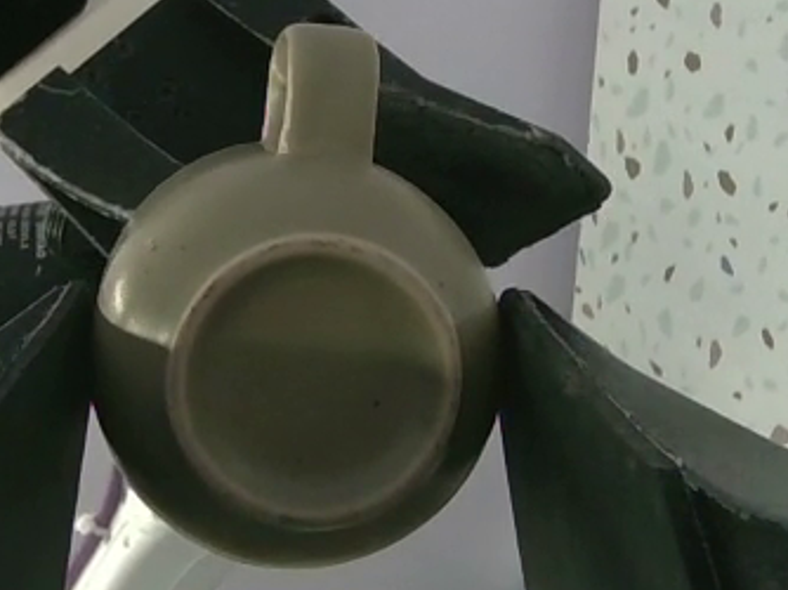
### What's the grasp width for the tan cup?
approx. 6 cm

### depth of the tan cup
approx. 12 cm

